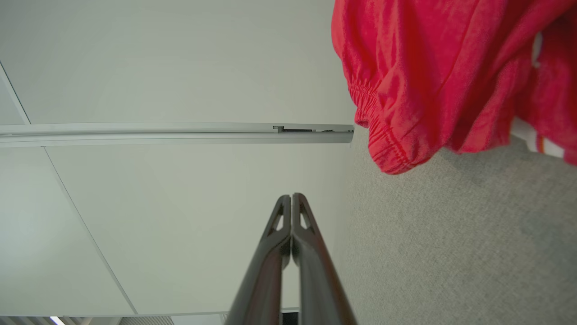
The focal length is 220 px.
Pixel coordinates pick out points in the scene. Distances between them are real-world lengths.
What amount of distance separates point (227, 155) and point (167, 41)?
0.362m

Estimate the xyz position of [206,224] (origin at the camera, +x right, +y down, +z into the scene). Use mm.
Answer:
(-312, 244, 857)

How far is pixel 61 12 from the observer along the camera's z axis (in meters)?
0.557

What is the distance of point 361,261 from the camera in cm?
32.8

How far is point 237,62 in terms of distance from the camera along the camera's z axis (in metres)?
0.624

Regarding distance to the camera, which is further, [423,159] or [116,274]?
[116,274]

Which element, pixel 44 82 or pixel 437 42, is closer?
pixel 437 42

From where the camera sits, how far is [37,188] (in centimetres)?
75.9

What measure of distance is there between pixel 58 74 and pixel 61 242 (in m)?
0.676

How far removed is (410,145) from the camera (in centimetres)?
12.1

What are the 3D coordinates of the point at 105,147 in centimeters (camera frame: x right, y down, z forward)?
(-59.3, -4.4, 71.4)

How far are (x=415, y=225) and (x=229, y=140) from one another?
0.619 meters

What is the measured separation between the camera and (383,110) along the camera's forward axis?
141mm

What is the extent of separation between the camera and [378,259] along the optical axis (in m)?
0.266

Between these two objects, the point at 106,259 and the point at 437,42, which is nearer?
the point at 437,42

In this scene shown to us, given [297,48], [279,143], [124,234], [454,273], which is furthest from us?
[124,234]

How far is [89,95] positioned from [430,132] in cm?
87.8

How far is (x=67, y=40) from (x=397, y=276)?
930 millimetres

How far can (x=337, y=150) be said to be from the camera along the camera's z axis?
746 millimetres

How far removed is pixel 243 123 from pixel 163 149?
10.96 inches

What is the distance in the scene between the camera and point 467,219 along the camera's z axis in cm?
14.0

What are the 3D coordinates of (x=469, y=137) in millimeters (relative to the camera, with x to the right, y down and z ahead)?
(94, -12, 112)

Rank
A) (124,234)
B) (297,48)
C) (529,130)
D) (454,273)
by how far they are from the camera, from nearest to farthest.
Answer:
(529,130)
(454,273)
(297,48)
(124,234)
